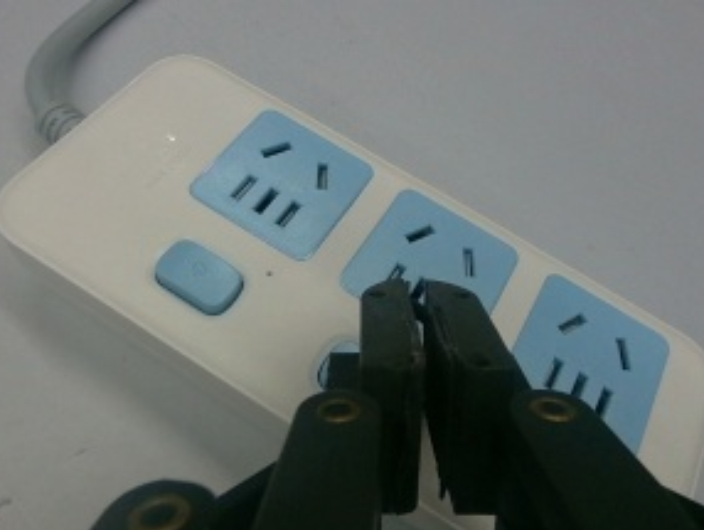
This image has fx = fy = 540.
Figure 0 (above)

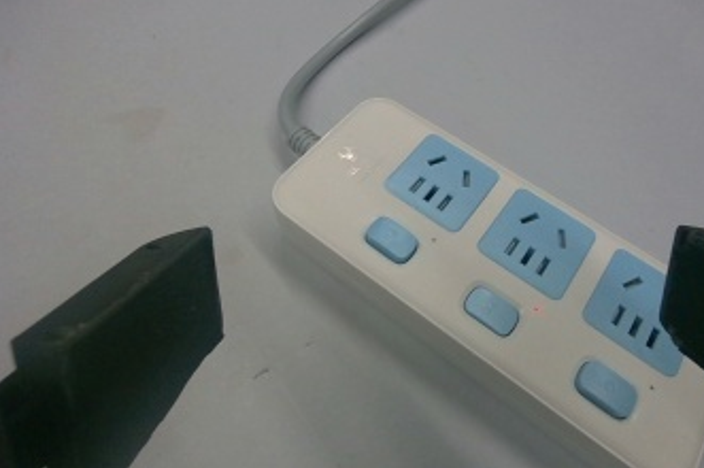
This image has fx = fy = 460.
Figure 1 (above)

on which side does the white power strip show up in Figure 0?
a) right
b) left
b
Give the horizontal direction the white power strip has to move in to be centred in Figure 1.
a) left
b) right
a
